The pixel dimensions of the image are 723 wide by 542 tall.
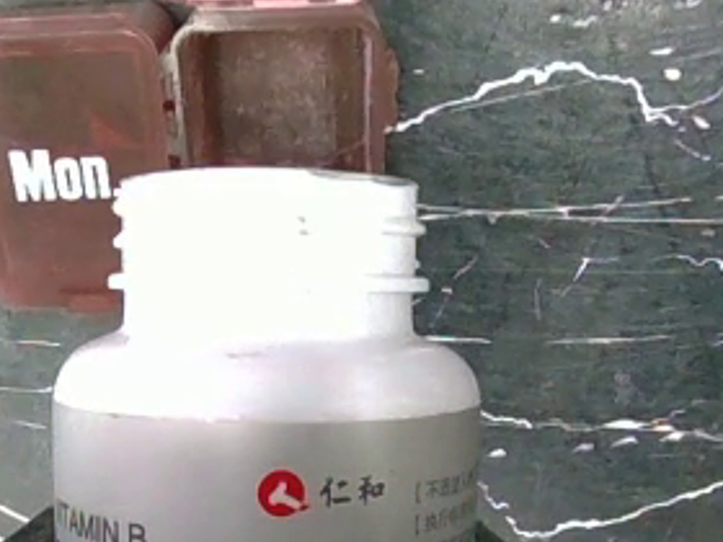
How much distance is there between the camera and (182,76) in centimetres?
13.3

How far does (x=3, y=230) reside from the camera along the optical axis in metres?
0.14

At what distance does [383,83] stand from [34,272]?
5.6cm

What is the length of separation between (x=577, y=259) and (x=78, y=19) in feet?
0.28

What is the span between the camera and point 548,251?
166 millimetres

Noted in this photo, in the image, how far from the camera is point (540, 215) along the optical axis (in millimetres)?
164

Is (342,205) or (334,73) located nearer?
(342,205)

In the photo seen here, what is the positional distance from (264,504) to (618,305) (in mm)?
92

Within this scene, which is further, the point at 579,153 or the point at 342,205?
the point at 579,153

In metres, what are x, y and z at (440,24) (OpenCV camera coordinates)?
(0.011, -0.035, 0.152)

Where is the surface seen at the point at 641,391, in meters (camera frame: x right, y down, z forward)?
(0.048, 0.021, 0.177)

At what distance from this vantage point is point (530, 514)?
188mm

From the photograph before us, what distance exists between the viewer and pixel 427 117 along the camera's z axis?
0.515ft

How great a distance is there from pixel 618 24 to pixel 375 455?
82 mm

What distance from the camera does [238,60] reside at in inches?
6.00

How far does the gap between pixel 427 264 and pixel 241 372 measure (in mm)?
72

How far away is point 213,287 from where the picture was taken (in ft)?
0.34

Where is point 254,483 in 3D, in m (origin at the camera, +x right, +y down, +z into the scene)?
(-0.010, 0.021, 0.096)

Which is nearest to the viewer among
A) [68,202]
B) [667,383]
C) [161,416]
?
[161,416]

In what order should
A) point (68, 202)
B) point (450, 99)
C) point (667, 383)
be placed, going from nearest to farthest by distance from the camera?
point (68, 202) → point (450, 99) → point (667, 383)

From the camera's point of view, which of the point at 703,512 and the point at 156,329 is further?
the point at 703,512

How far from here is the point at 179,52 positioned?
0.431 feet
